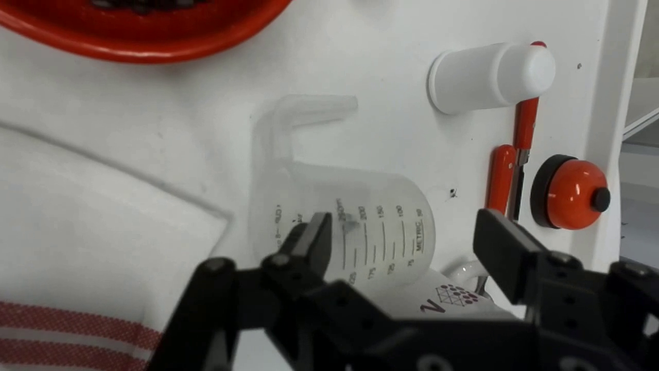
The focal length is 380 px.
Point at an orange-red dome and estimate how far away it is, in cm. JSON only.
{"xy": [576, 194], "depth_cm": 32.6}
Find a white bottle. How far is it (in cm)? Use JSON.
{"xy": [478, 79], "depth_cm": 23.8}
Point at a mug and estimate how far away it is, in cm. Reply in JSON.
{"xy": [438, 298], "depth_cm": 25.0}
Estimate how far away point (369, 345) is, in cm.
8.0
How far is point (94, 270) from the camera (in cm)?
18.2
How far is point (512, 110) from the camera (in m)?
0.317
